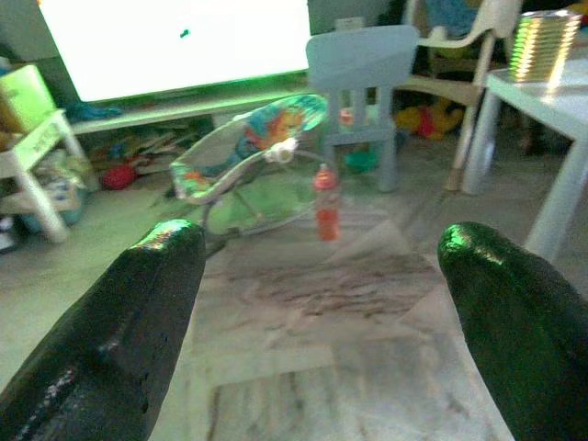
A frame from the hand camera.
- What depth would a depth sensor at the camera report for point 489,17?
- 132.5 cm.
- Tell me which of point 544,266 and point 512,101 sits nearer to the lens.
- Point 544,266.
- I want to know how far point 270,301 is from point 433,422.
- 51.3 cm.
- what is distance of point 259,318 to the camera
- 105.5 cm.
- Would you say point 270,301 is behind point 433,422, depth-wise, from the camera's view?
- Yes.
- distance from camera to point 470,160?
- 135.5 cm.
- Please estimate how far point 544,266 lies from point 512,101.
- 122.9 cm.
